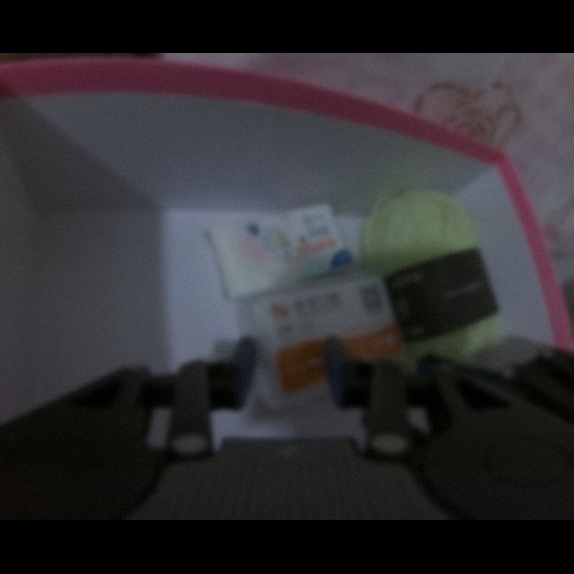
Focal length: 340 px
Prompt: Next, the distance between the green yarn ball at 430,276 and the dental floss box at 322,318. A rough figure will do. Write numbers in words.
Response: sixty-four millimetres

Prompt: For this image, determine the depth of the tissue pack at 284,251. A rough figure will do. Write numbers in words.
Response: one hundred ninety-one millimetres

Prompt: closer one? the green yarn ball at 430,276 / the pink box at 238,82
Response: the pink box

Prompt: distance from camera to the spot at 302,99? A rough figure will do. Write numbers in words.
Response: one hundred twenty-four millimetres

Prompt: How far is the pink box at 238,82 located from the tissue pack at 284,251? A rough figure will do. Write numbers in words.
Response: one hundred millimetres

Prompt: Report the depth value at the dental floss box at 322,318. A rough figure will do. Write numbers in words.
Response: one hundred sixty-nine millimetres

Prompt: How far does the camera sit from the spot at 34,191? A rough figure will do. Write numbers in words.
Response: one hundred thirty-nine millimetres

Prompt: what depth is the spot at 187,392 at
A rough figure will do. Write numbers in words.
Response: eighty-two millimetres

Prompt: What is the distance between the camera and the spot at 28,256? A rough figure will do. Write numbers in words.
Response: one hundred forty-three millimetres

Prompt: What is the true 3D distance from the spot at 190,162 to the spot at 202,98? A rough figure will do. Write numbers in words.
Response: forty-three millimetres

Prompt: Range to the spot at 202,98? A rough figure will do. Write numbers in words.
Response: one hundred fourteen millimetres

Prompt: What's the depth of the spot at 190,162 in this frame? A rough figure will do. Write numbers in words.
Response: one hundred fifty-two millimetres

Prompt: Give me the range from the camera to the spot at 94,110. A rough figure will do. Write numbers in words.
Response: one hundred three millimetres

